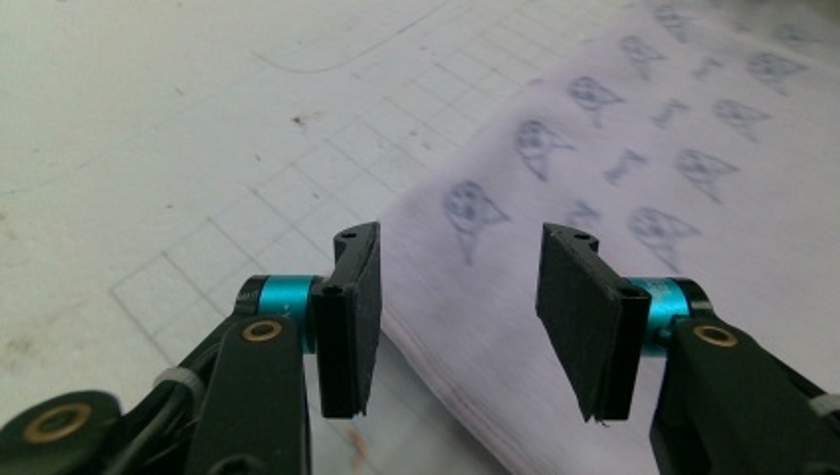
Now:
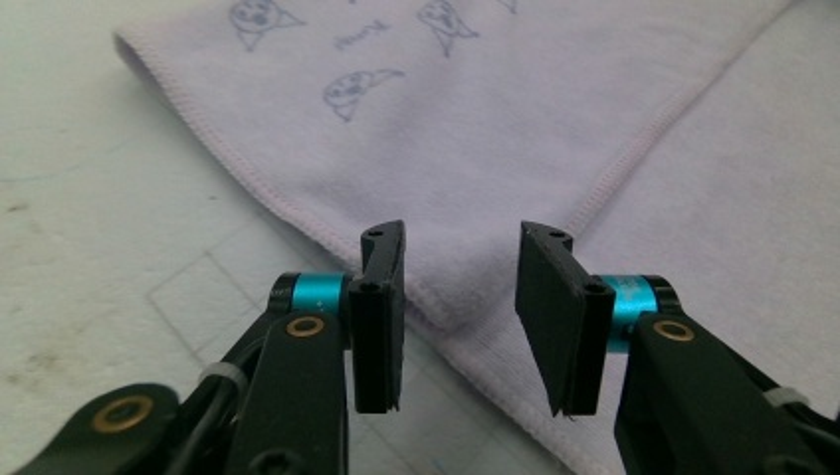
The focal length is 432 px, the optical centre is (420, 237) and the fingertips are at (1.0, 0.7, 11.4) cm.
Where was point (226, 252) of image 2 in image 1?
[180, 252]
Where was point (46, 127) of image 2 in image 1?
[21, 147]
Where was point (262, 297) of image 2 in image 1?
[214, 292]
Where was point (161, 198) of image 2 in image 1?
[124, 207]
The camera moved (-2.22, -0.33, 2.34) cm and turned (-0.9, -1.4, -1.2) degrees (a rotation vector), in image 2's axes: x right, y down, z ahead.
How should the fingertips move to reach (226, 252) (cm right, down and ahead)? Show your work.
Match in image 1: (180, 252)
Lens distortion: small
Without the rotation = (180, 252) rotated by (0.9, 1.4, 1.2) degrees = (194, 240)
Parallax in x = 194 - 226 = -32 px
Pixels from centre = 194 - 420 = -226 px
Depth = (focal length * move right - pixels from centre * move ahead) / parallax = (432 * (-2.22) - (-226) * 2.34) / (-32) = (-959.04 - (-528.84)) / (-32) = -430.2 / (-32) = 13.4 cm
Right of the camera = (x - centre x) * depth / focal length = (226 - 420) * 13.4 / 432 = -6.0 cm
Down from the camera = (y - centre y) * depth / focal length = (252 - 237) * 13.4 / 432 = 0.5 cm
From the fingertips = (right, down, depth) - fingertips = (-6.0, 0.5, 13.4) - (1.0, 0.7, 11.4) = (-7.0, -0.2, 2.0) cm
Is that point where the fingertips would close? no
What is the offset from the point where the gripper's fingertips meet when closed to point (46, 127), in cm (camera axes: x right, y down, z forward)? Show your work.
Match in image 1: (21, 147)
Lens distortion: small
Without the rotation = (21, 147) rotated by (0.9, 1.4, 1.2) degrees = (41, 134)
Parallax in y = 134 - 127 = 7 px, too small to triangulate
Depth by eye ~ 14.9 cm
Right of the camera ~ -13.1 cm
Down from the camera ~ -3.9 cm
From the fingertips = (right, down, depth) - fingertips = (-13.1, -3.9, 14.9) - (1.0, 0.7, 11.4) = (-14.1, -4.6, 3.5) cm
Is that point where the fingertips would close? no
